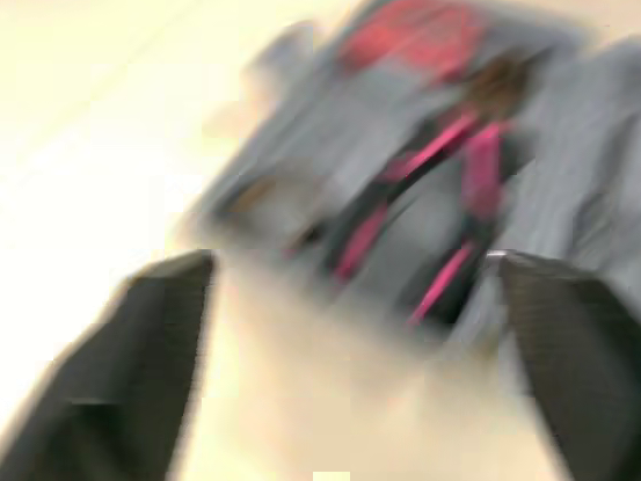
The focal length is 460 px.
Between the spot at pixel column 435, row 370 and the spot at pixel column 434, row 144, the one lying at greater depth is the spot at pixel column 434, row 144.
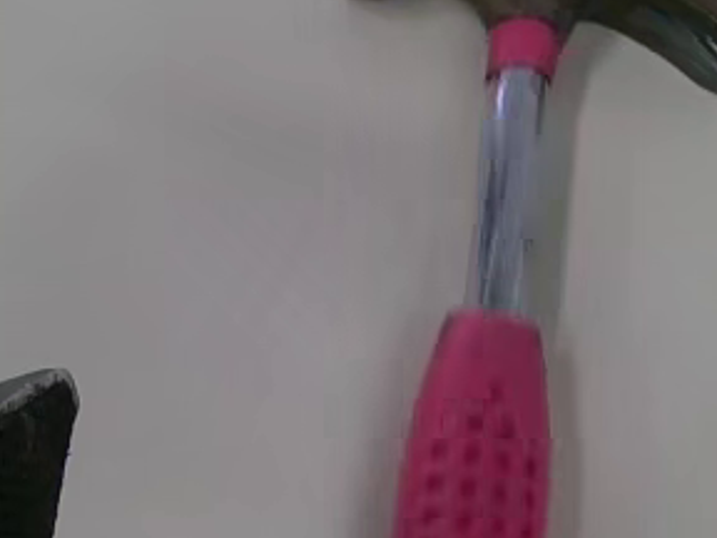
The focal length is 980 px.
Between the spot at pixel column 504, row 476 and the spot at pixel column 479, row 88, the one lying at greater depth is the spot at pixel column 479, row 88.
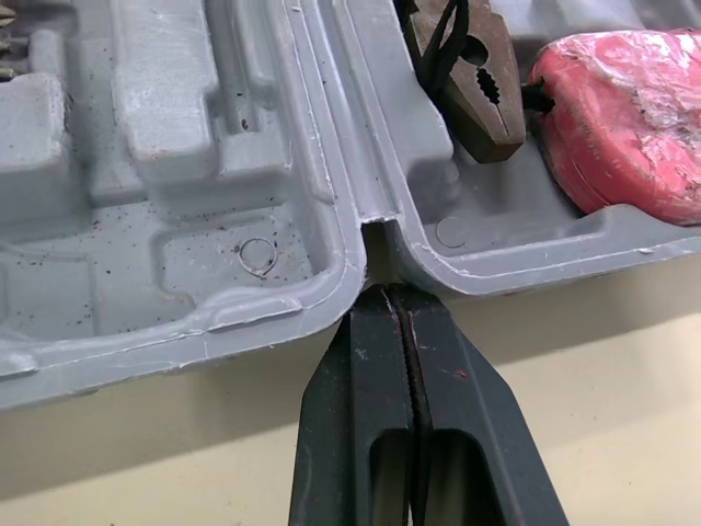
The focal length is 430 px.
Between the spot at pixel column 89, row 465 and the spot at pixel column 585, row 144, the one lying at greater depth is the spot at pixel column 585, row 144.
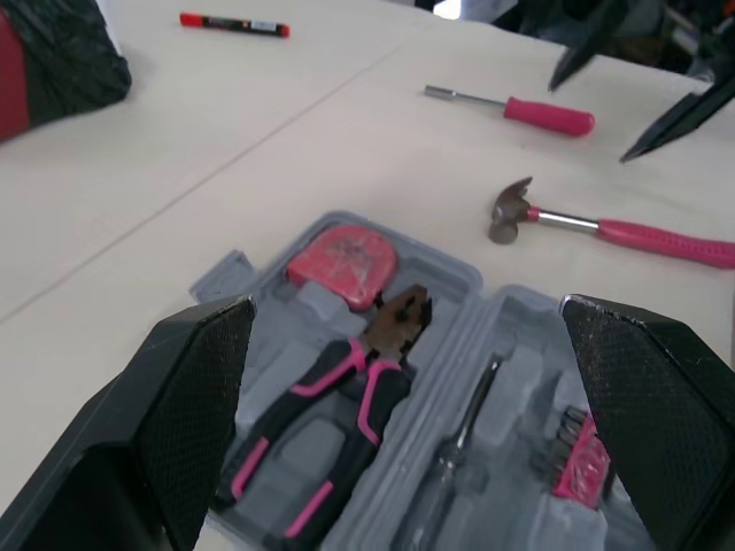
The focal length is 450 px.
Between the spot at pixel column 24, row 108 and the spot at pixel column 449, row 301, the one lying at greater depth is the spot at pixel column 24, row 108.
